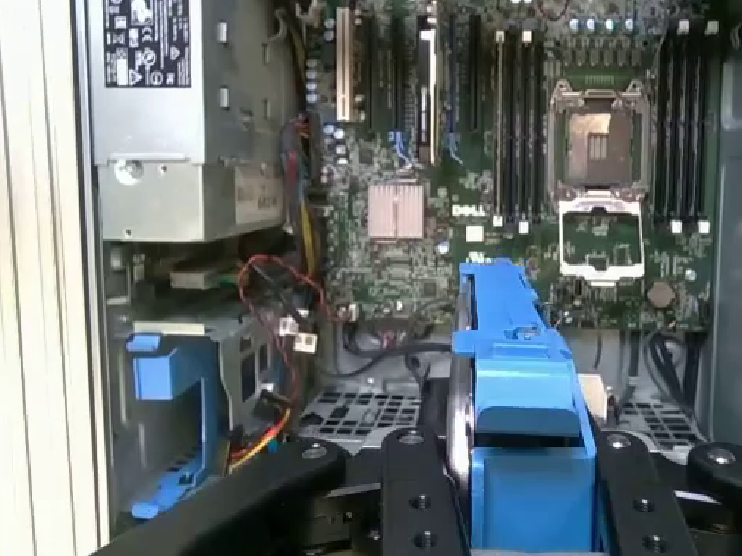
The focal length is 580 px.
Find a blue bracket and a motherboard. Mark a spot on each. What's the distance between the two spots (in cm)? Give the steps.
Blue bracket: pixel (534, 496), depth ≈ 10.2 cm
Motherboard: pixel (515, 107), depth ≈ 45.3 cm
Difference across the image ≈ 14.4 cm
Depth difference = 45.3 - 10.2 = 35.1 cm
Distance = sqrt(difference across the image^2 + depth difference^2) = sqrt(14.4^2 + 35.1^2) = 37.9 cm
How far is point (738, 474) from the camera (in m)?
0.104
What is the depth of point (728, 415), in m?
0.427
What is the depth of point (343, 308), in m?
0.482
